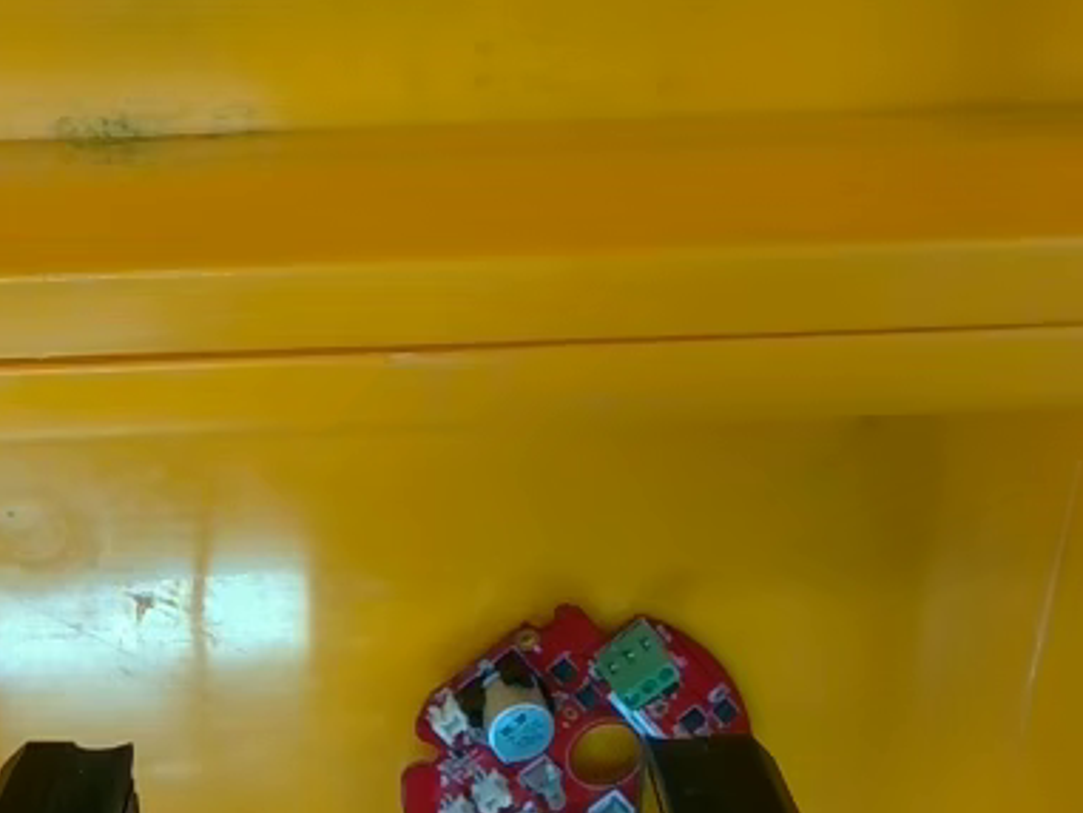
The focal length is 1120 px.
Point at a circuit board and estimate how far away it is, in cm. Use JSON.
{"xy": [501, 800], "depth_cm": 28.0}
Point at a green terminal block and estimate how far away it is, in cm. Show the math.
Pixel: (640, 666)
Opposite edges: (608, 690), (667, 646)
Size in pixels = sqrt((667 - 608)^2 + (690 - 646)^2) = 74 px
Physical size ≈ 1.8 cm
Depth = focal length * physical size / size in pixels = 1120 * 1.8 / 74 = 27.2 cm
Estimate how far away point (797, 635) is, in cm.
28.3
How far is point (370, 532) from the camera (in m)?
0.270
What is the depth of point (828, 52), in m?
0.230
